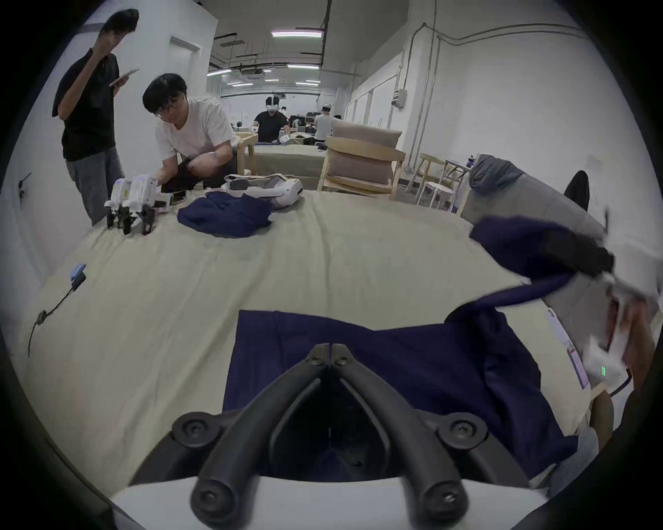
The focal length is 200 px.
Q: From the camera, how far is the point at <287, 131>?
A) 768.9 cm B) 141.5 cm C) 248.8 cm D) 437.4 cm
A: C) 248.8 cm
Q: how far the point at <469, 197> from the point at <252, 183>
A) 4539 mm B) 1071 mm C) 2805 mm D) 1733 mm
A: B) 1071 mm
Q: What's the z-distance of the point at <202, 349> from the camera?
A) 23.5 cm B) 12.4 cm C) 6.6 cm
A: A) 23.5 cm
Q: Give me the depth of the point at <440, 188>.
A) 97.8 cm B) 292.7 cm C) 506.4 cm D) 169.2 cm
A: D) 169.2 cm
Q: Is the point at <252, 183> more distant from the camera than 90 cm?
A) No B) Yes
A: A) No
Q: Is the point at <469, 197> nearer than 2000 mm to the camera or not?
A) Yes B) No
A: A) Yes
